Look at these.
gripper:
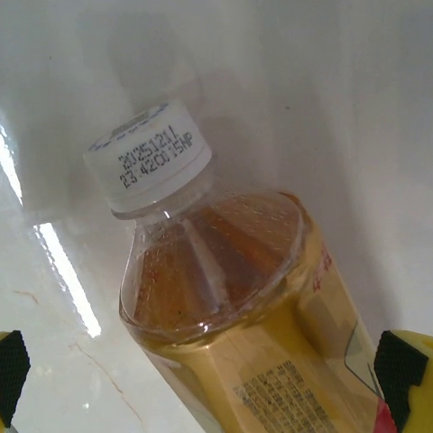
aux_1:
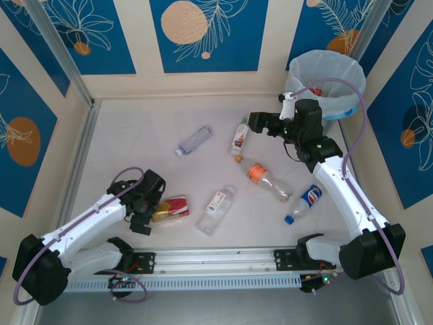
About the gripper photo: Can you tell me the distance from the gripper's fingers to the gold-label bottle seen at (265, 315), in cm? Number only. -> 2.1
